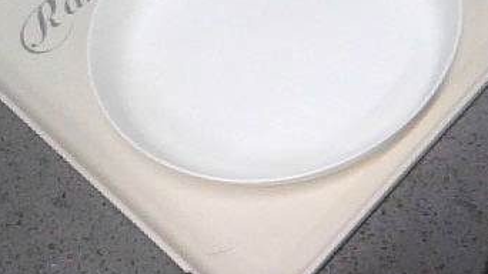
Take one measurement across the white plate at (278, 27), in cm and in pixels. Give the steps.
Real span ≈ 18.3 cm
Edge pixels: (89, 32), (458, 32)
Span in pixels = 458 - 89 = 369 px
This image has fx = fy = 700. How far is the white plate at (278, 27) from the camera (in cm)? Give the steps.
Depth = focal length * real span / span in pixels = 700 * 18.3 / 369 = 34.7 cm
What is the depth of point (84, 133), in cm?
34.7
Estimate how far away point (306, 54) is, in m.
0.351
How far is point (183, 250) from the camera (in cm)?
30.9
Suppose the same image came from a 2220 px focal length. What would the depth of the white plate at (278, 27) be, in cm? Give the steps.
Depth = focal length * real span / span in pixels = 2220 * 18.3 / 369 = 110.1 cm
